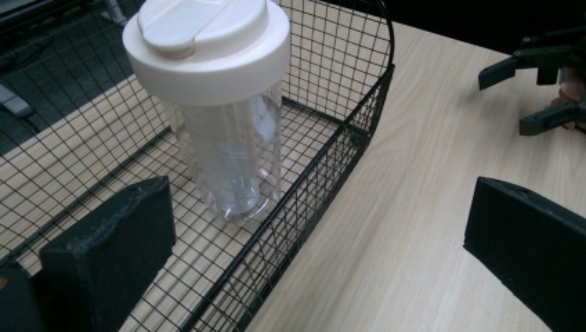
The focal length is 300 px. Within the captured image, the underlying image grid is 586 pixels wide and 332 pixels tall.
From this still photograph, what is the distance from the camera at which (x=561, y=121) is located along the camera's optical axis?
27.5cm

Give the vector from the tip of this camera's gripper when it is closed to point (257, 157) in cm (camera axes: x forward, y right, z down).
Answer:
(8.7, -3.3, -1.4)

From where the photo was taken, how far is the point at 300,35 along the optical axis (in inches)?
19.18

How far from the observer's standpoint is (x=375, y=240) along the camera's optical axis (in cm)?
27.5

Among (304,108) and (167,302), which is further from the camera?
(304,108)

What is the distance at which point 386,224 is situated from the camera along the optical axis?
28.5 centimetres

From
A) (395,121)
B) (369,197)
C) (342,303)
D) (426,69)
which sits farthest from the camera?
(426,69)

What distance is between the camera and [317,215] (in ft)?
0.94

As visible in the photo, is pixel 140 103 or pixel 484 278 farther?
pixel 140 103

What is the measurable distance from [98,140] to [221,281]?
0.29m

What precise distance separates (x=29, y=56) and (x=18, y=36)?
210 millimetres

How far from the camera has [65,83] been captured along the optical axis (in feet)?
4.60

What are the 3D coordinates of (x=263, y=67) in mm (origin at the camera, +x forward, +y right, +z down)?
(144, -14, -48)

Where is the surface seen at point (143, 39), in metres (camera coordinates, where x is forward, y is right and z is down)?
(0.143, -0.072, -0.061)

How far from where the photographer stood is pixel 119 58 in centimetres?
150.2

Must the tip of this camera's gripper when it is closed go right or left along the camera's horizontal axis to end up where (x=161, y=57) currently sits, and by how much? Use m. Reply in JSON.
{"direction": "left", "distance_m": 0.070}

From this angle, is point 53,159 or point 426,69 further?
point 426,69

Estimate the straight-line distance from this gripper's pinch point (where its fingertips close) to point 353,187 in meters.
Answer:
0.20

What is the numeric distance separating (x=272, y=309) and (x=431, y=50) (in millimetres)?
427

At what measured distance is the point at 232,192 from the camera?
22.6 centimetres

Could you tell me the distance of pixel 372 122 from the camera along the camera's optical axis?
0.33 meters

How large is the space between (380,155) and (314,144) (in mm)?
75

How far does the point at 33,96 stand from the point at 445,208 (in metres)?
1.73

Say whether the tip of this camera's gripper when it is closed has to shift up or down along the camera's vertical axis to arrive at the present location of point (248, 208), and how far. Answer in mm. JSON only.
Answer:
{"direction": "down", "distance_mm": 27}

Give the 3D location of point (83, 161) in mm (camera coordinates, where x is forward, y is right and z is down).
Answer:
(333, -234, -6)

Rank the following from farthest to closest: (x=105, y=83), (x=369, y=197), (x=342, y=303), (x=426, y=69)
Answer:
1. (x=105, y=83)
2. (x=426, y=69)
3. (x=369, y=197)
4. (x=342, y=303)
